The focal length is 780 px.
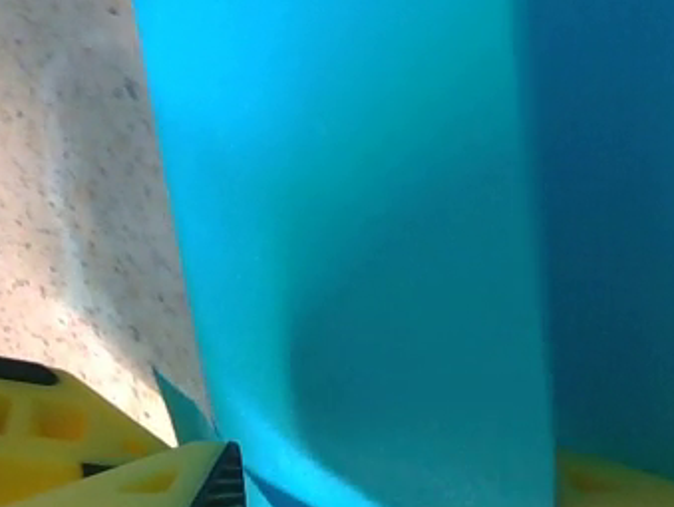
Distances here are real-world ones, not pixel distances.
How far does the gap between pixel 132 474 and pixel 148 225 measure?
0.093m

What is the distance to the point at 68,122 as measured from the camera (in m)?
0.187

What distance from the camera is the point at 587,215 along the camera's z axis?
0.281 feet

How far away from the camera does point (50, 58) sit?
0.609ft

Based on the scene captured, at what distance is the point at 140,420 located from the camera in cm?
20.1

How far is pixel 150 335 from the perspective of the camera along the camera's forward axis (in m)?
0.182

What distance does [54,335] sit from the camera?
0.234 m

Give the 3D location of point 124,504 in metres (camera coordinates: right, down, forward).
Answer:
(-0.020, 0.023, 0.075)

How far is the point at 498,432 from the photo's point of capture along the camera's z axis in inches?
3.28

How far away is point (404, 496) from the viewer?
97 millimetres

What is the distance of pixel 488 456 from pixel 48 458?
0.278 feet

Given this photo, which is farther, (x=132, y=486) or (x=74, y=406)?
(x=74, y=406)

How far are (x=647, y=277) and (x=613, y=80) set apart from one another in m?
0.021

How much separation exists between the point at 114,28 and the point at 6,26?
6.2cm

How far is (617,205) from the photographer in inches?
3.25

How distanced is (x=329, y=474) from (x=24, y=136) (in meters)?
0.147

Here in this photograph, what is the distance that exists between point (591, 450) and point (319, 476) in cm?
3.7

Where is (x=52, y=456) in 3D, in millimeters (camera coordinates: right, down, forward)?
(-49, 35, 138)

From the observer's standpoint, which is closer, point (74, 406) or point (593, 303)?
point (593, 303)

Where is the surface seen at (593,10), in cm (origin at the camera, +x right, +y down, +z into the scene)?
(2.7, -2.5, 7.8)
